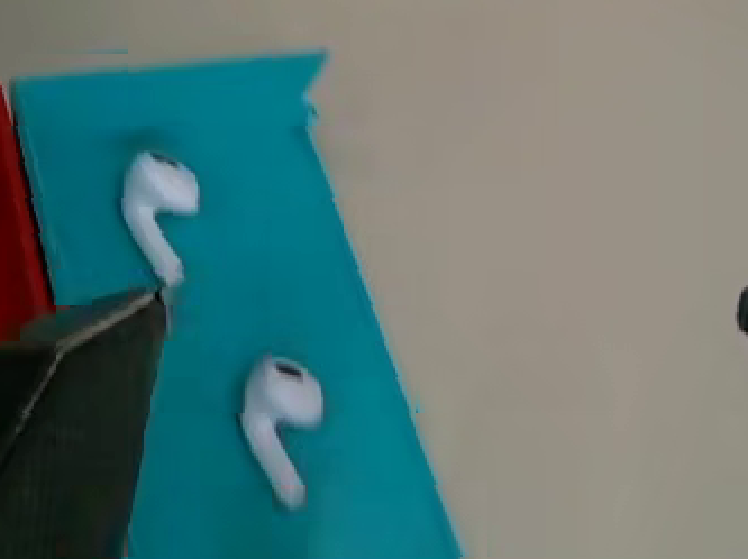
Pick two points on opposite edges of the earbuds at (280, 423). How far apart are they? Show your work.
Physical size ≈ 2.8 cm
Edges: (270, 485), (290, 363)
Size in pixels = √((290 − 270)² + (485 − 363)²) = 124 px
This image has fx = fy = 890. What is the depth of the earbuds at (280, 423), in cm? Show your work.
Depth = focal length × physical size ÷ size in pixels = 890 × 2.8 ÷ 124 = 20.1 cm
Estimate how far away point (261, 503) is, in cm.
19.5
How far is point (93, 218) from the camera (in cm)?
21.0
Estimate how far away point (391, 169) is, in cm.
25.0
